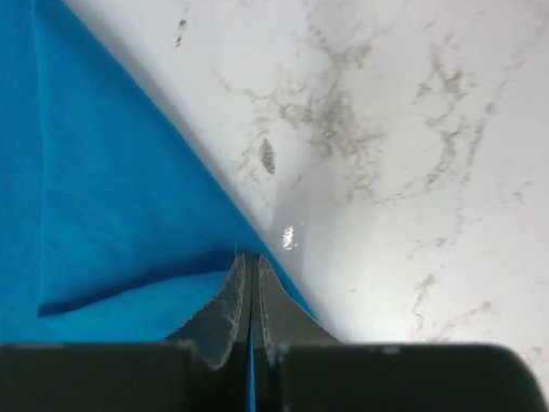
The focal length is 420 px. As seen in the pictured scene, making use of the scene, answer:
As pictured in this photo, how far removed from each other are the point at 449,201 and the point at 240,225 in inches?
3.41

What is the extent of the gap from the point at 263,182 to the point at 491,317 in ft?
0.410

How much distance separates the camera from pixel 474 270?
187 mm

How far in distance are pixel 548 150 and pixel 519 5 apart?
5.6 cm

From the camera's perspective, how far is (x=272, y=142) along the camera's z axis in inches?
6.43

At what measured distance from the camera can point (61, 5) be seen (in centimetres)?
14.1

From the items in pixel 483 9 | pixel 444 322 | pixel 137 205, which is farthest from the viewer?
pixel 444 322

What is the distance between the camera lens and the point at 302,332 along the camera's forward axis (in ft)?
0.274

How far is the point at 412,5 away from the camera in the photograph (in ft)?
0.481

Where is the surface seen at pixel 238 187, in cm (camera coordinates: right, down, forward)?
(-1.5, -0.8, 17.0)

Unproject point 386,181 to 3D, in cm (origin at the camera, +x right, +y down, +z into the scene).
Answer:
(4.5, -1.0, 17.1)

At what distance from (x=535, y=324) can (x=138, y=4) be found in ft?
0.716

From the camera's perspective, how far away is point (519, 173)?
17.1 centimetres

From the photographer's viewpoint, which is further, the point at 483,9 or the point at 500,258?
the point at 500,258

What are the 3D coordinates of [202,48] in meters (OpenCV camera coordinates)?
(-0.026, -0.056, 0.150)

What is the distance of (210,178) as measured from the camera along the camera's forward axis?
16.7 cm

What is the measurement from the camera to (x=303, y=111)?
0.159 meters

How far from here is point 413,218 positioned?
0.581 ft

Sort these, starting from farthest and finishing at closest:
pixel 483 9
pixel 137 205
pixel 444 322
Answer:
pixel 444 322 → pixel 137 205 → pixel 483 9

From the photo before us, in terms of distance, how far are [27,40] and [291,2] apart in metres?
0.095

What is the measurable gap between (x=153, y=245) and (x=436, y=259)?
0.123 m

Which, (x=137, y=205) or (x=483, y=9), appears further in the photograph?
(x=137, y=205)

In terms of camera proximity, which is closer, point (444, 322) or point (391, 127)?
point (391, 127)
